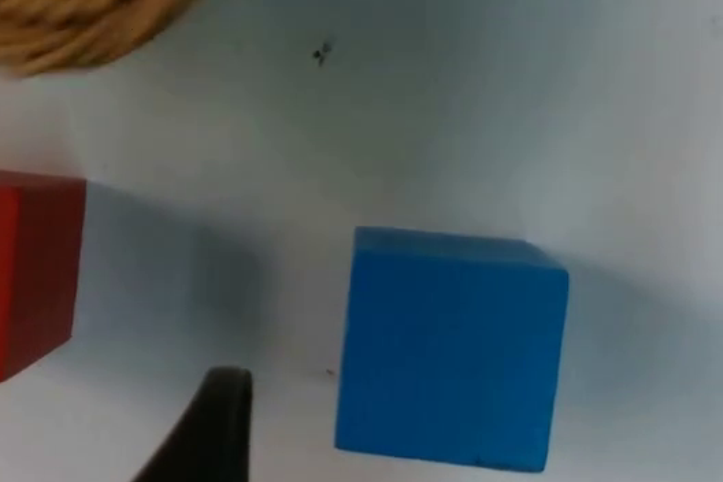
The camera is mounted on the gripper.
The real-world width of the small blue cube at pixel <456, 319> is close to 1.9 inches.
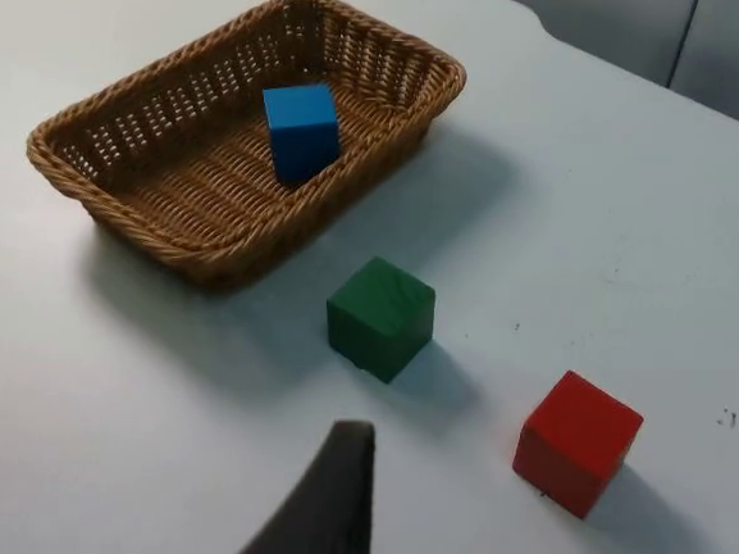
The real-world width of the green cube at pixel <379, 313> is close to 2.6 inches.
